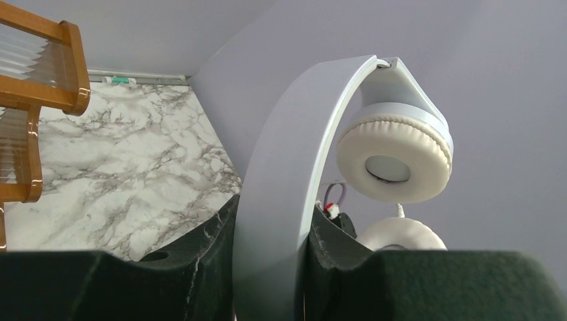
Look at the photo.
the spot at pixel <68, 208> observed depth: 50.0 cm
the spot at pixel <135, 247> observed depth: 56.3 cm
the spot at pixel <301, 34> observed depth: 78.9 cm
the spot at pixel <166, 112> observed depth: 79.7 cm
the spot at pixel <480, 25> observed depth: 61.6 cm
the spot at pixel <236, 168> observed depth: 93.2 cm
